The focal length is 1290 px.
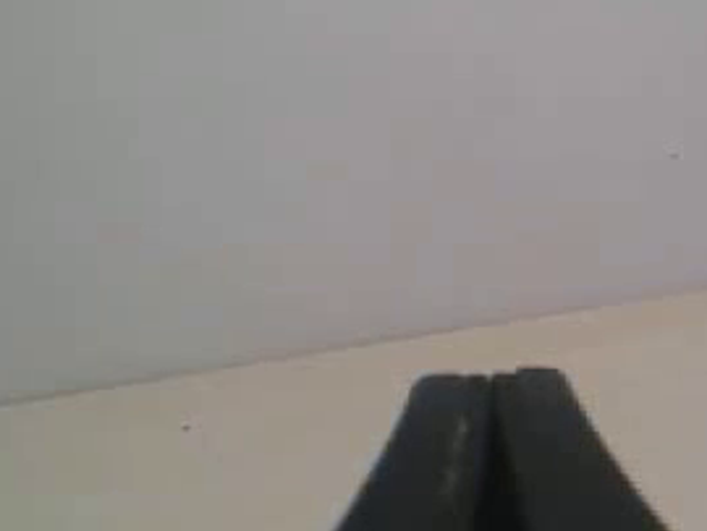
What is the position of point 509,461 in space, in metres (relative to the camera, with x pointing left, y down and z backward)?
(-0.012, 0.015, -0.100)

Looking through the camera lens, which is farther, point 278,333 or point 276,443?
point 278,333

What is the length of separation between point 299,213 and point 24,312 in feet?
0.533

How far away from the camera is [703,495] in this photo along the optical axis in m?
0.529

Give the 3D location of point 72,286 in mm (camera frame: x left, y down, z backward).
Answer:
(153, 10, -730)

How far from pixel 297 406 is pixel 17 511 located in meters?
0.138

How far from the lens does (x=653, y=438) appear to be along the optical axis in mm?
577

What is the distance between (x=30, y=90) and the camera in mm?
686

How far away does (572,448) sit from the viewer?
10.1 centimetres

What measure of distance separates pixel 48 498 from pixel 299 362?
0.151 m

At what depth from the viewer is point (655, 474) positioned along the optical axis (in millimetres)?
550

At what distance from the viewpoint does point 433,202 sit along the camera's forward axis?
2.286 ft

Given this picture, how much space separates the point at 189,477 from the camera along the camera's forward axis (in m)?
0.630

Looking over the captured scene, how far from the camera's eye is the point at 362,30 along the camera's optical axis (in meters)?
0.660

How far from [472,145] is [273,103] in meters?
0.108

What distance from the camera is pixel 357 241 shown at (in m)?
0.708

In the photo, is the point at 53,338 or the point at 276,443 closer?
the point at 276,443

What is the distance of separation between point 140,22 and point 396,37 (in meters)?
0.132

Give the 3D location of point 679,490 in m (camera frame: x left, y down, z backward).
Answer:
(-0.134, 0.092, -0.536)

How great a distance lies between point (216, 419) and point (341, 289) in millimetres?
98

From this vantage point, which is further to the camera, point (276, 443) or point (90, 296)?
point (90, 296)
